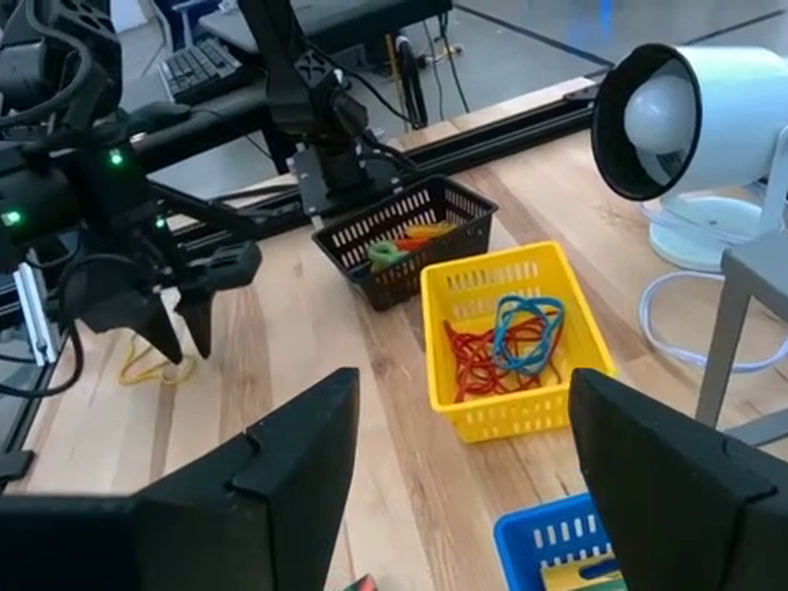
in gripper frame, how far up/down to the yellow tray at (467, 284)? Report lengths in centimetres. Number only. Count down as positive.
+9.3
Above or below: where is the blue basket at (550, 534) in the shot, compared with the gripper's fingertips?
below
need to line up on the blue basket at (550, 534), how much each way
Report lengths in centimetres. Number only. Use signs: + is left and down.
(-5.9, +15.2)
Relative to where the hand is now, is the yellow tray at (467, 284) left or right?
right
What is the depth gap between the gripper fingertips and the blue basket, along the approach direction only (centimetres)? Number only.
11.5
